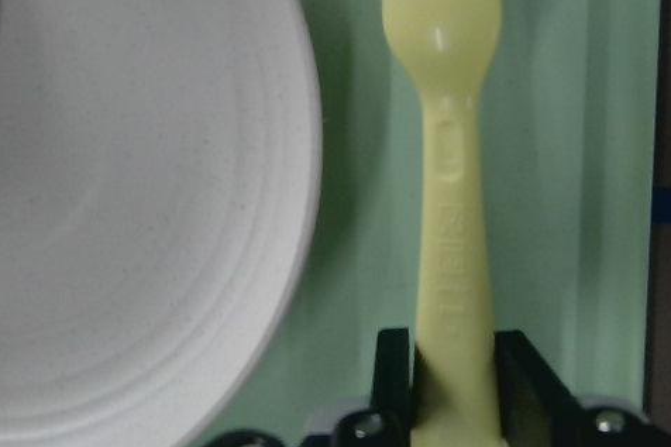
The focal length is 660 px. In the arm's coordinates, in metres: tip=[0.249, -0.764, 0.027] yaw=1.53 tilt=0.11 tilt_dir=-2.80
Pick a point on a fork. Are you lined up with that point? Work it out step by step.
Fork: pixel (447, 78)
Spot straight below the gripper: (456, 371)
Gap right in the image: about -0.001 m
Gap up in the image: about 0.072 m
Image right, in the arm's axes = (cos(yaw), sin(yaw)) = (cos(1.53), sin(1.53)) = (0.041, 0.999)
Image up, in the arm's axes = (-sin(yaw), cos(yaw)) = (-0.999, 0.041)
Move = gap right * image right + gap up * image up = -0.001 * (0.041, 0.999) + 0.072 * (-0.999, 0.041) = (-0.072, 0.002) m
New position = tip + move = (0.249, -0.764) + (-0.072, 0.002) = (0.177, -0.762) m
Distance to move = sqrt((-0.072)^2 + 0.002^2) = 0.072 m
Lined up (within 0.02 m)? 0.072 >= 0.02, so no
